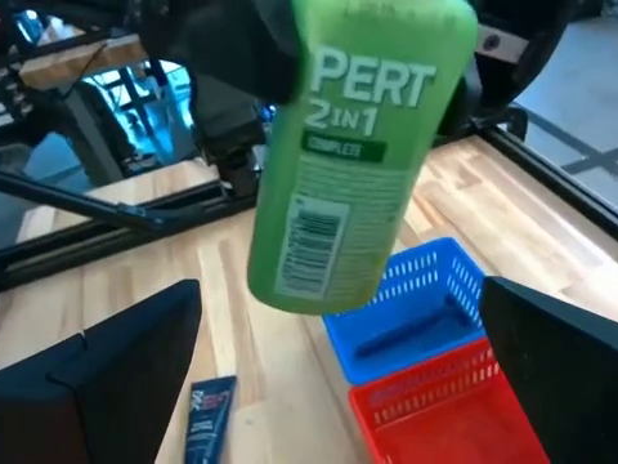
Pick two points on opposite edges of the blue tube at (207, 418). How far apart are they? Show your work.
Actual size ≈ 3.7 cm
Edge pixels: (189, 417), (228, 421)
Size in pixels = √((228 - 189)² + (421 - 417)²) = 39 px
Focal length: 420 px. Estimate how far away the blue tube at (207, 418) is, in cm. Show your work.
Depth = focal length × actual size / size in pixels = 420 × 3.7 / 39 = 39.8 cm
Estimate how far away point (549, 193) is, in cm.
52.8
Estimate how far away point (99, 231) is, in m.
0.596
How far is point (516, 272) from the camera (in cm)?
44.9
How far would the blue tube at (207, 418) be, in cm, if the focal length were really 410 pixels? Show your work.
Depth = focal length × actual size / size in pixels = 410 × 3.7 / 39 = 38.9 cm
